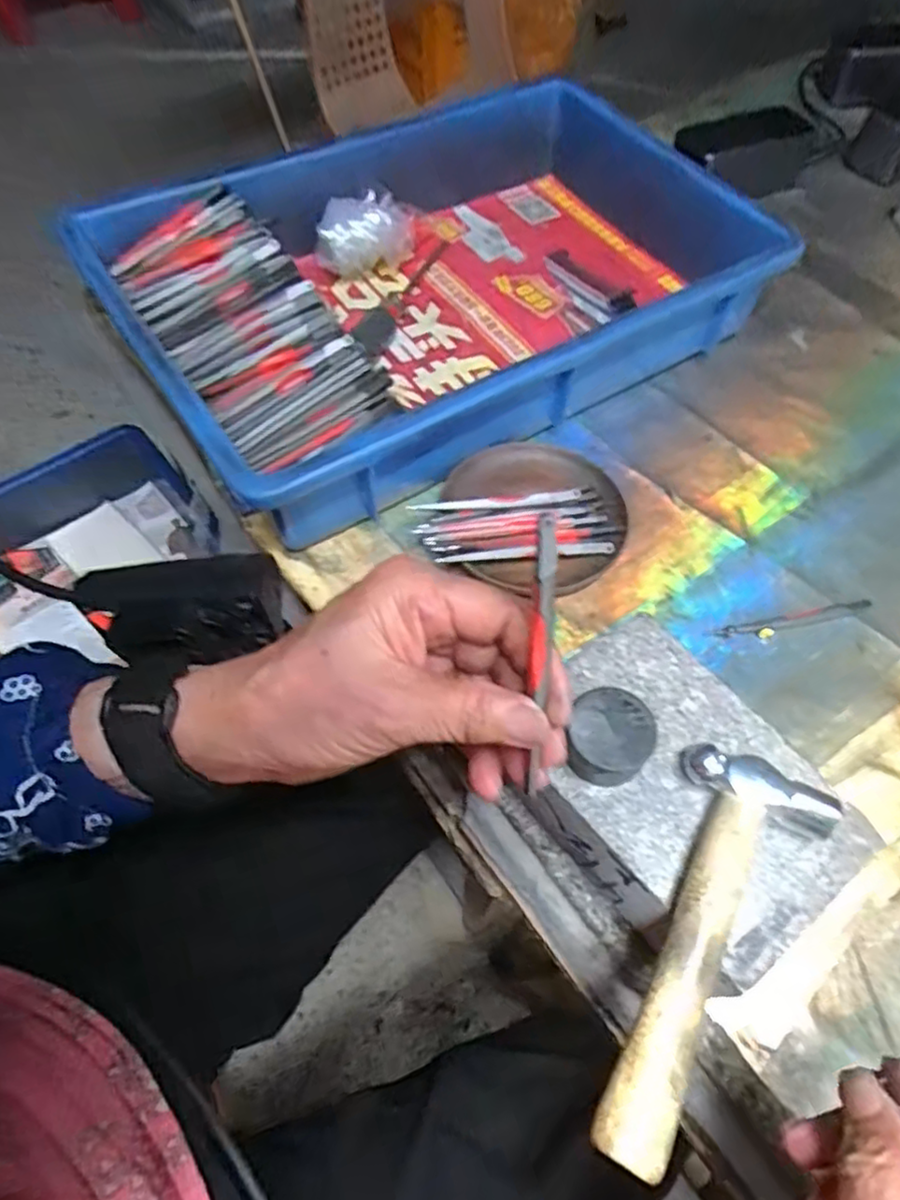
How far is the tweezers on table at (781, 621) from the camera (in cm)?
39.8
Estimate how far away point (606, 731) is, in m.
0.27
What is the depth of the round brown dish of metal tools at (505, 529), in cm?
41.0
